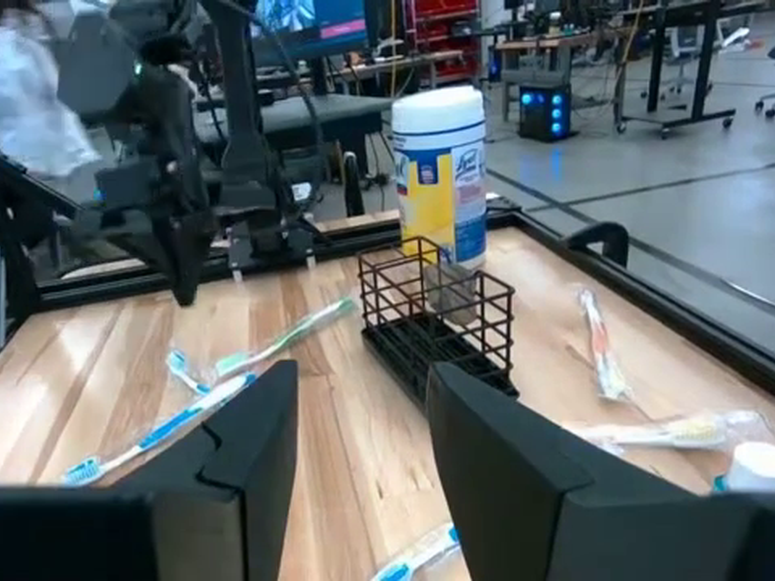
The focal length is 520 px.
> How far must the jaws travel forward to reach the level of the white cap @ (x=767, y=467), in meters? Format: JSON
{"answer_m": 0.096}
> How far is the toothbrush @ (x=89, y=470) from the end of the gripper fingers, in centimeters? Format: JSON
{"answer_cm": 39.5}
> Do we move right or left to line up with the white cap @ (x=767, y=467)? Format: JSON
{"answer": "right"}
